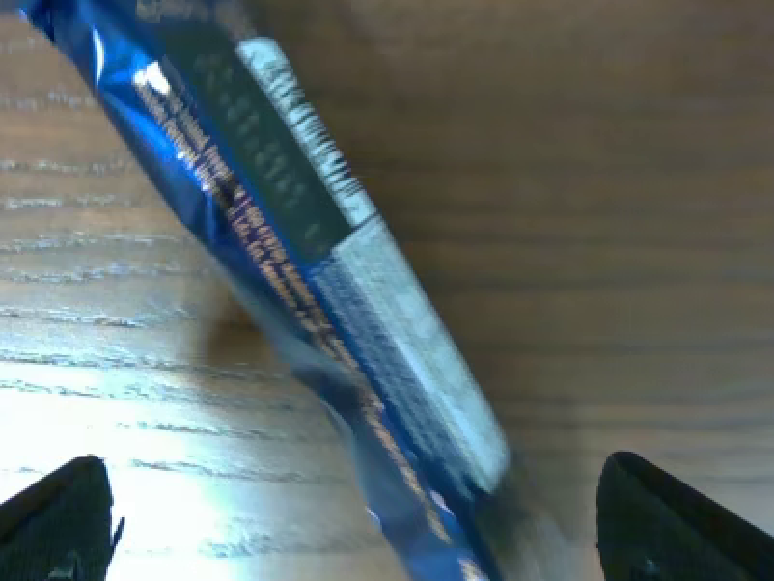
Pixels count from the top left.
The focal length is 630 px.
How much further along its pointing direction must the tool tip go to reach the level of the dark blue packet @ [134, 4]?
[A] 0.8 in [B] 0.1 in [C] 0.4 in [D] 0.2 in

[A]

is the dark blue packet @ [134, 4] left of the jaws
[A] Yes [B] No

[A]

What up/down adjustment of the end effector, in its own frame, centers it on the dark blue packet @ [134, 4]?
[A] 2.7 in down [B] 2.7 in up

[B]

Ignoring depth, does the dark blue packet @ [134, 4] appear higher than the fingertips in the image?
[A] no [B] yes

[B]

